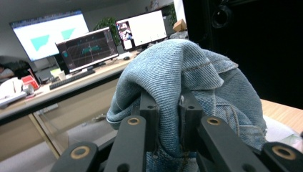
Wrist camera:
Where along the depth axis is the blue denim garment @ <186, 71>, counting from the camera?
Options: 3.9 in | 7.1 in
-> 3.9 in
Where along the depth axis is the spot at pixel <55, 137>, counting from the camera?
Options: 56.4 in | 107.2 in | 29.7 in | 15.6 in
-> 56.4 in
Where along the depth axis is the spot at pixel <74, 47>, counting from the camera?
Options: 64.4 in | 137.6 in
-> 64.4 in
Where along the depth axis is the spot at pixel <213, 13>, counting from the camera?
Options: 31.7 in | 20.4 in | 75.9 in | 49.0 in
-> 49.0 in
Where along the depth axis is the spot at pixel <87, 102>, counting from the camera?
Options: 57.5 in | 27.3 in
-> 57.5 in
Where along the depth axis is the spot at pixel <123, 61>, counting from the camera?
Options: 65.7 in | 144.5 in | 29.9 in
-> 65.7 in
